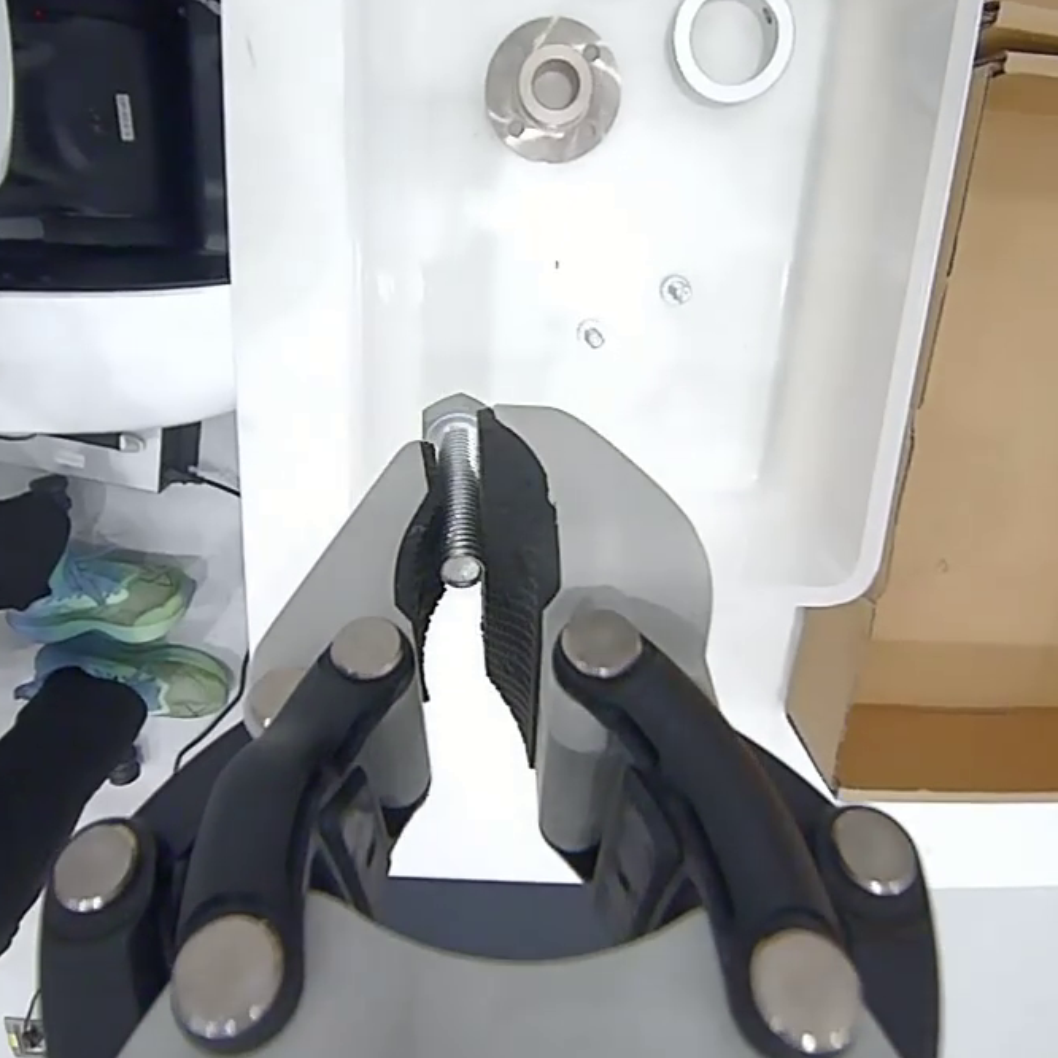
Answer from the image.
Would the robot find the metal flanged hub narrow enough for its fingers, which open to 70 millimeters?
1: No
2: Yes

2

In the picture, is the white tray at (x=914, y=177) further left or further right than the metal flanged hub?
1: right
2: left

1

